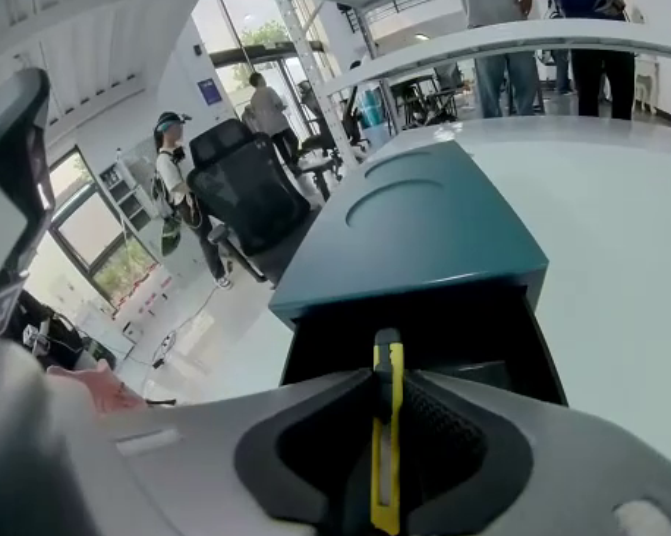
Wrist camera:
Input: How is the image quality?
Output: The image is brightly lit but somewhat soft, with wide-angle distortion and overexposed windows.
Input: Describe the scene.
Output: A gripper is in front of an open teal drawer box on a white table. Behind it is a bright room with office chairs, large windows and several people standing around. The view is tilted and has wide-angle distortion.
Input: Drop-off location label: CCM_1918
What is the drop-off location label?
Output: CCM_1918
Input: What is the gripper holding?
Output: It is holding a yellow and black utility knife between its black fingers.
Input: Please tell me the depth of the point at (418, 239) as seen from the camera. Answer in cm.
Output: roughly 11.3 cm
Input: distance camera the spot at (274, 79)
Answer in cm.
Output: roughly 356.5 cm
